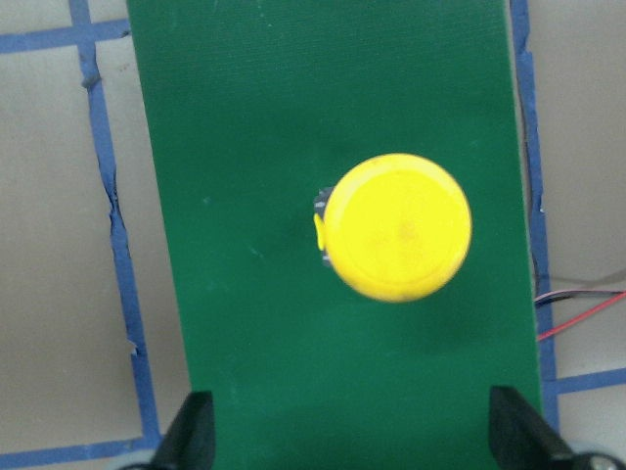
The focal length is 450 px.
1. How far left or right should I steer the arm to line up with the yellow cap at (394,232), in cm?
right by 1.1 cm
